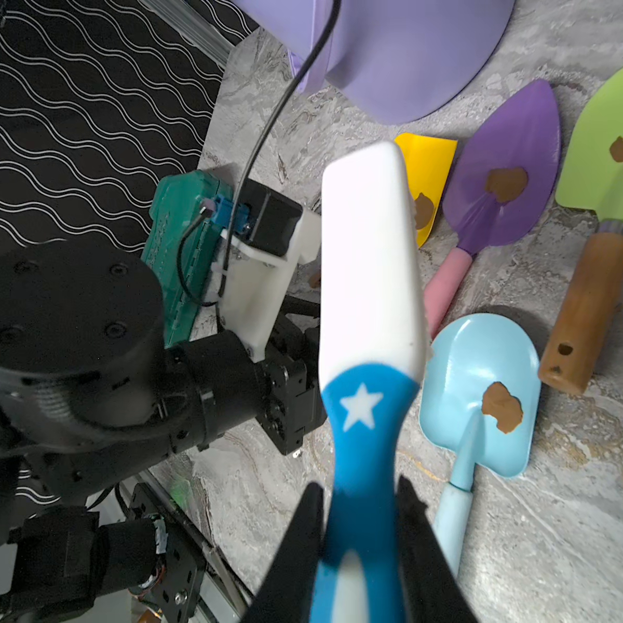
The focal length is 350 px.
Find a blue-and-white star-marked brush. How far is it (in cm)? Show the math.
Location: (373, 327)
Edge pixels: (319, 381), (419, 384)
Span in pixels = sqrt((419 - 319)^2 + (384 - 381)^2) = 100 px
Actual span ≈ 2.9 cm
Distance = focal length * actual span / span in pixels = 350 * 2.9 / 100 = 10.2 cm
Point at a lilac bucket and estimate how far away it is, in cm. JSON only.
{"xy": [407, 53], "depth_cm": 24.5}
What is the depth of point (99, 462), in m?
0.162
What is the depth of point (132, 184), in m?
0.634
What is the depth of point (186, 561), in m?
0.370
